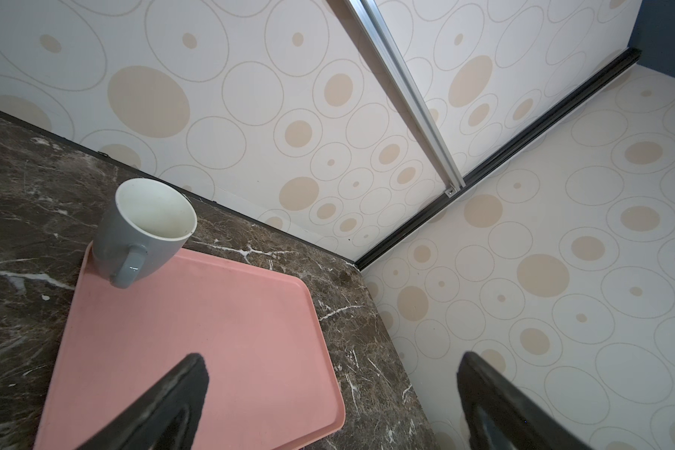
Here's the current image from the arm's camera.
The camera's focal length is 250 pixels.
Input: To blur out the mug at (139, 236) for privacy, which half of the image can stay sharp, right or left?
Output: right
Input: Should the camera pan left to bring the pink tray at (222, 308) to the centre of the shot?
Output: yes
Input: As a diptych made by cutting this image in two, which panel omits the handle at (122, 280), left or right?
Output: right
